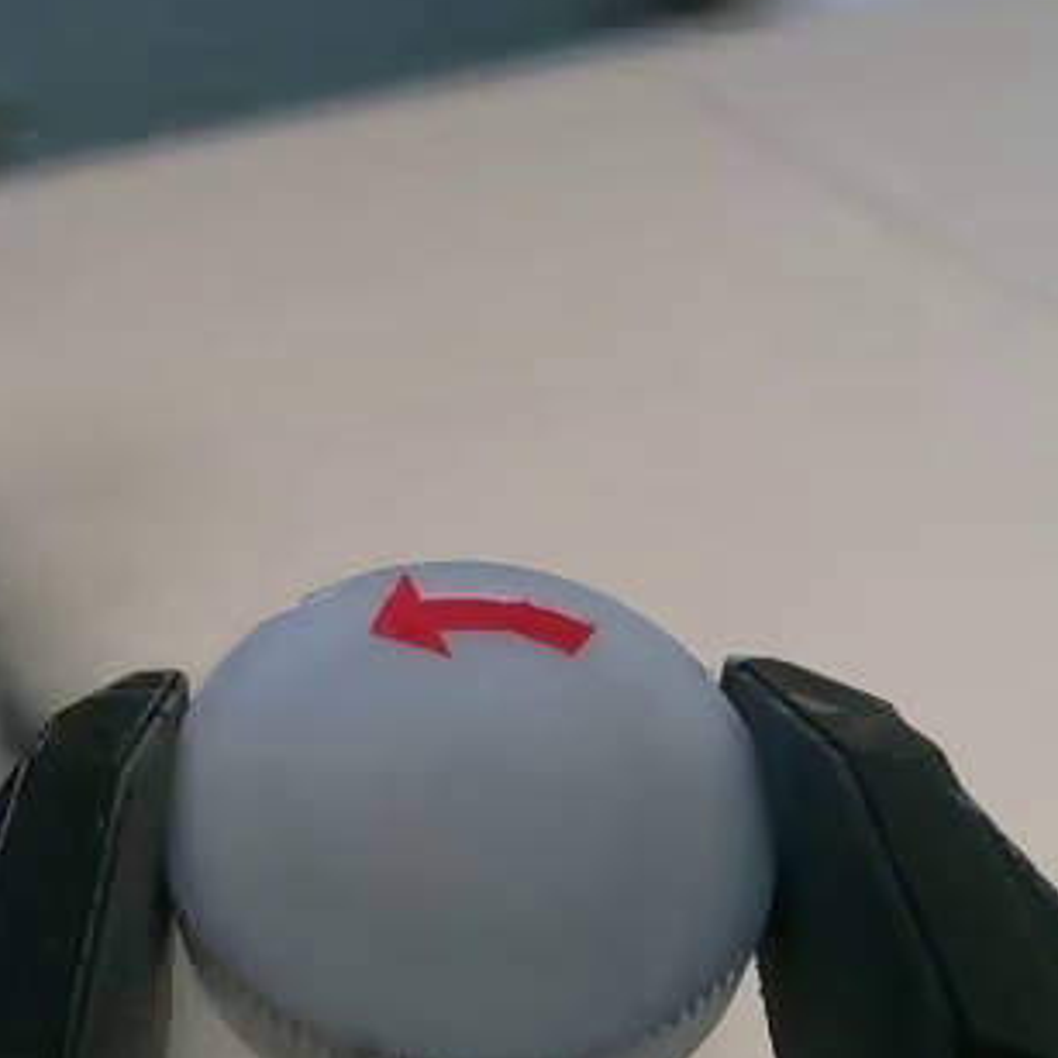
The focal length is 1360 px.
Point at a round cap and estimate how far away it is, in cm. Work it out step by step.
Pixel: (473, 849)
Edge pixels: (170, 844), (770, 844)
Span in the image = 770 - 170 = 600 px
True span ≈ 4.8 cm
Depth = focal length · true span / span in the image = 1360 · 4.8 / 600 = 10.9 cm
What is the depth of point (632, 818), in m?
0.108
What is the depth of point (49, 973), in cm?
8.2
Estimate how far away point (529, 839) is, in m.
0.107
